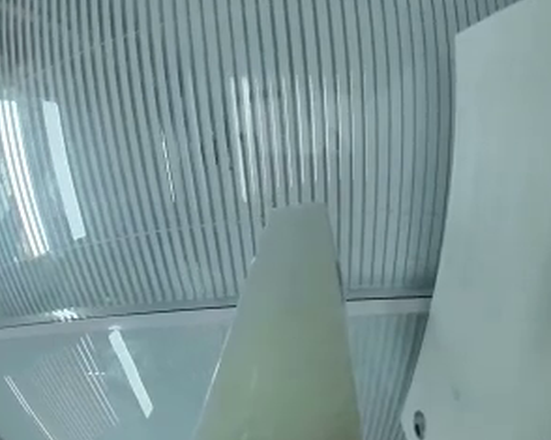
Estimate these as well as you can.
| dist the surface at (242, 244) to the surface at (379, 384) | 16.8 inches. |
| closer to viewer the surface at (424, 111) vs the surface at (379, 384) | The surface at (424, 111). |
| the surface at (364, 311) → the surface at (233, 233) length | 10.9 inches. |
| the surface at (252, 352)-the surface at (242, 244) closer to camera | The surface at (252, 352). |
| viewer distance to the surface at (287, 180) | 18.4 inches. |
| the surface at (364, 311) observed depth | 19.3 inches. |
